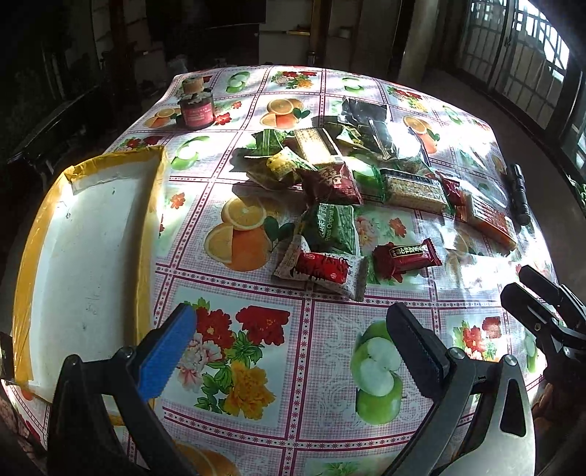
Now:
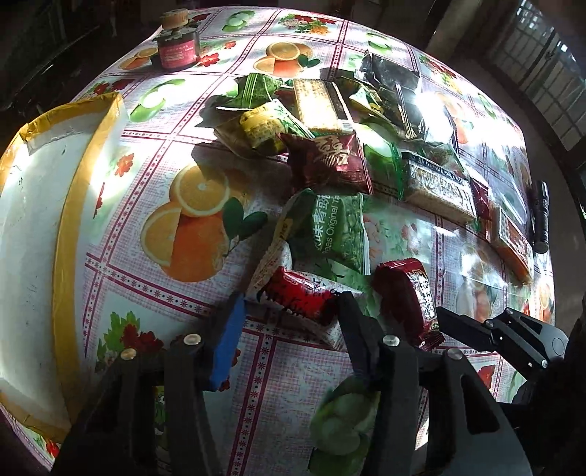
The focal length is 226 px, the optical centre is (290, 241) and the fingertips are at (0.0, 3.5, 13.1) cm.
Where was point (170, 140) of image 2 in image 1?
[213, 182]
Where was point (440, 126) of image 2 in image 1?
[409, 145]
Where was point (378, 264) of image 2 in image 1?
[376, 246]
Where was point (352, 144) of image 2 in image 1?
[343, 170]
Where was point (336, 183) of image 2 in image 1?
[335, 197]
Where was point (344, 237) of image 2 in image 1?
[339, 229]
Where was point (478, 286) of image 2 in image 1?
[462, 254]
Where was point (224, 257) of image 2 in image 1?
[269, 252]
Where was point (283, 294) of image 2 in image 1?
[307, 267]
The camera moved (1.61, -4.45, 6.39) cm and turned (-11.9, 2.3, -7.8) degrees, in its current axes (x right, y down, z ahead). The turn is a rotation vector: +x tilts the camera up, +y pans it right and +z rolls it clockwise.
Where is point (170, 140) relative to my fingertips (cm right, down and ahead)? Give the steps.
Match in image 1: (213, 182)
Lens distortion: too large to triangulate
Estimated depth ≈ 16.2 cm
Right of the camera ≈ -10.4 cm
Down from the camera ≈ -8.8 cm
From the fingertips = (right, down, depth) − fingertips = (-10.4, -8.8, 16.2) − (0.0, 3.5, 13.1) = (-10.4, -12.3, 3.1) cm
Would the fingertips close on that exact spot? no
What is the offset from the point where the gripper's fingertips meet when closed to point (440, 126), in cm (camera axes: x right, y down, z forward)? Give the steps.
Match in image 1: (409, 145)
Lens distortion: too large to triangulate
Estimated depth ≈ 18.9 cm
Right of the camera ≈ 16.9 cm
Down from the camera ≈ -13.1 cm
From the fingertips = (right, down, depth) − fingertips = (16.9, -13.1, 18.9) − (0.0, 3.5, 13.1) = (16.9, -16.6, 5.8) cm
Would the fingertips close on that exact spot? no
